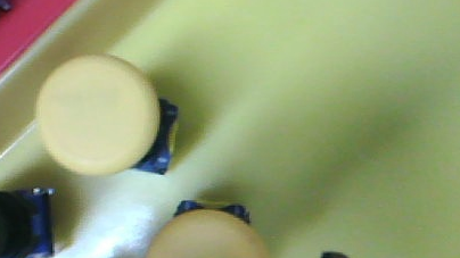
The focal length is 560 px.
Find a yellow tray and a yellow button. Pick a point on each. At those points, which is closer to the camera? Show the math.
Yellow tray: at (342, 39), depth ≈ 24.0 cm
Yellow button: at (99, 115), depth ≈ 17.1 cm
Depths: 17.1 < 24.0
Closer to the camera: yellow button
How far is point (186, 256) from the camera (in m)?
0.165
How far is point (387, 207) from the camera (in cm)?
23.5
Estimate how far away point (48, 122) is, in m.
0.172
